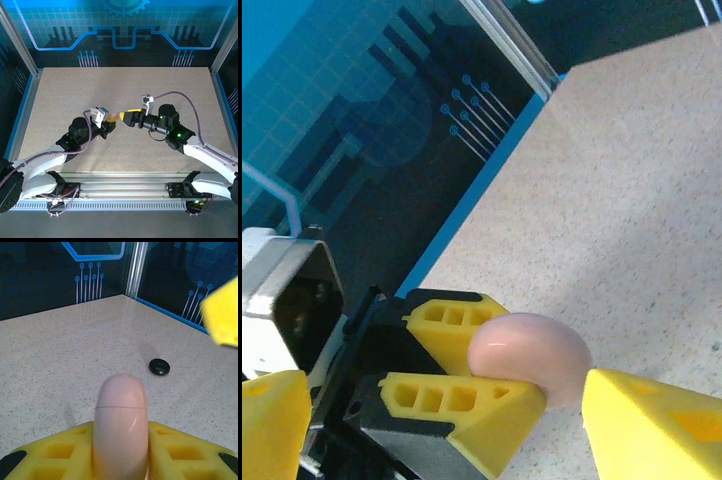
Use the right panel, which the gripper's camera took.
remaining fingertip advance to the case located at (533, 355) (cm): 4.2
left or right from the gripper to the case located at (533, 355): right
